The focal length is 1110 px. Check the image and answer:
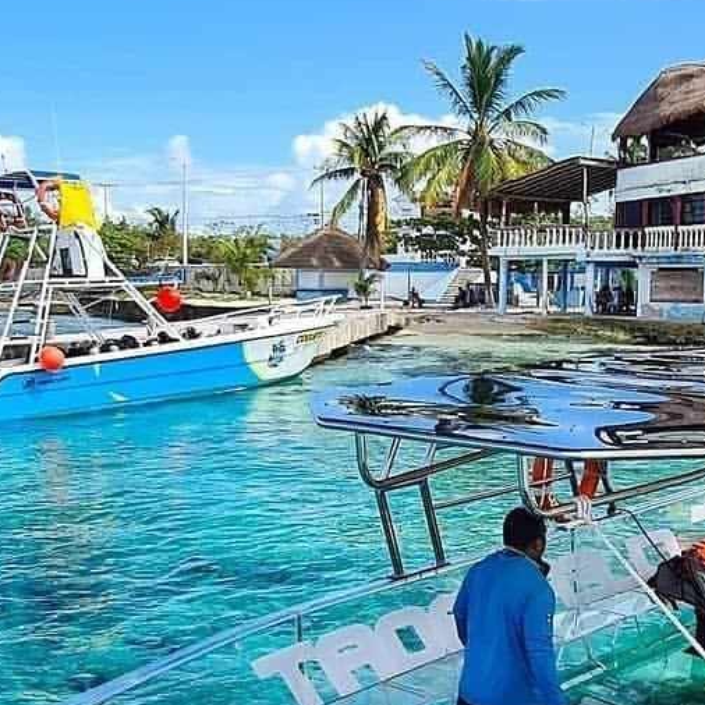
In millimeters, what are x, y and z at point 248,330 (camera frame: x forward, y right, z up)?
(27376, -2486, 477)

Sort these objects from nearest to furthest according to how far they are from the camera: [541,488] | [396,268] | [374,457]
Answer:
1. [541,488]
2. [374,457]
3. [396,268]

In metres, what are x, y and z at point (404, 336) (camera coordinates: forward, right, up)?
(39.63, 1.88, 0.53)

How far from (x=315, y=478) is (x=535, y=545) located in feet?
41.2

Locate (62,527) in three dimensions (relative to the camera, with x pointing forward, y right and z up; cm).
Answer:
(1449, -375, -228)

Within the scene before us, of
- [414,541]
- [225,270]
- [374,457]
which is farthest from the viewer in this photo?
[225,270]

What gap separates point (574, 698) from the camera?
650 centimetres

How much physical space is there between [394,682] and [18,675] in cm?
419

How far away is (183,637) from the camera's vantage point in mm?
9895

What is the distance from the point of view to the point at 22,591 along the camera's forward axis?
38.0 feet

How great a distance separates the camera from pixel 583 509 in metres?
4.69

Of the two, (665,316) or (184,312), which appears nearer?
(665,316)

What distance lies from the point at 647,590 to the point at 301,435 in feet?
56.1

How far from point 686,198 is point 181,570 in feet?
99.0

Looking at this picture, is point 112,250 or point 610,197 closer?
point 610,197

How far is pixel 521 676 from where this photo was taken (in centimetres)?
463

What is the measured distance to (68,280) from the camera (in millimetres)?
24432

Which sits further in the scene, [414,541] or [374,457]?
[374,457]

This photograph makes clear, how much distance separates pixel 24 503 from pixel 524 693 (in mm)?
12587

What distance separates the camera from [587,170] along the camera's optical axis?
44.9 m

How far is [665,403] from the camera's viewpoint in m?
5.52

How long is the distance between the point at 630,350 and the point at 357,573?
4.17 metres

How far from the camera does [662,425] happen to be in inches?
183
